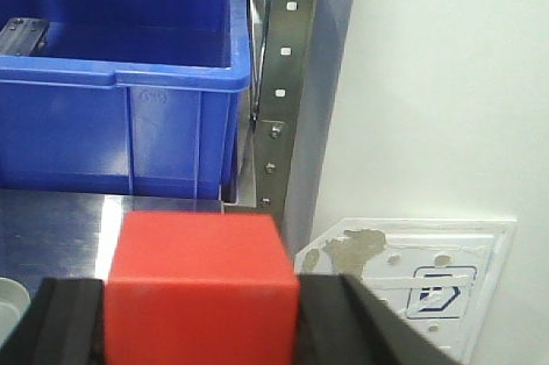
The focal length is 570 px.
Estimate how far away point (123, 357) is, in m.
0.102
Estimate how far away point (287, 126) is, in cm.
67.6
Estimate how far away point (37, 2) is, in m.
0.884
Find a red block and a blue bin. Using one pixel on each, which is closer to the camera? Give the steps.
Red block: pixel (200, 294), depth ≈ 10.0 cm
Blue bin: pixel (122, 108), depth ≈ 48.8 cm
Depths: 10.0 < 48.8
Closer: red block
